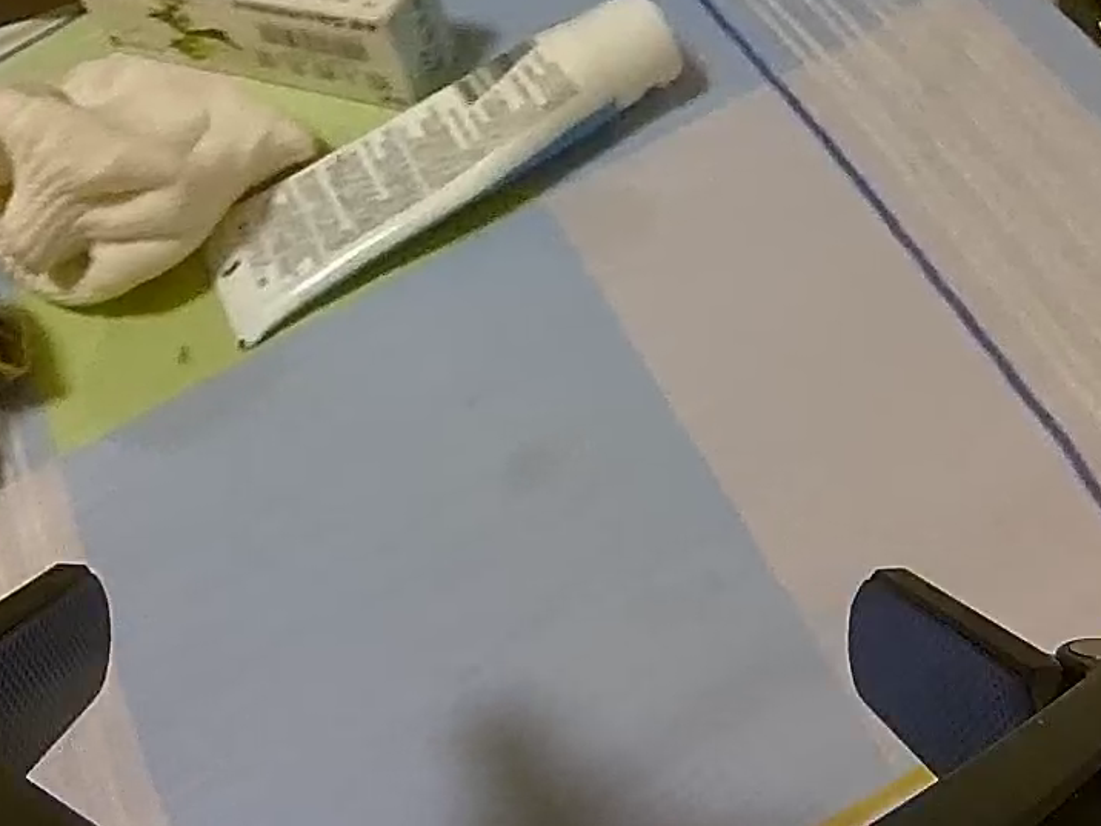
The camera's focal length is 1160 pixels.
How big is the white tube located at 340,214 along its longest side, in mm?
Approximately 141 mm.
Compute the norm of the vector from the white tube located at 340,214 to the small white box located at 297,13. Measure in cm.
6.0 cm
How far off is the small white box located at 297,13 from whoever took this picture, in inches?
12.4 in from the camera.
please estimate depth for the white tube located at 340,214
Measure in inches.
Estimated at 12.1 in.
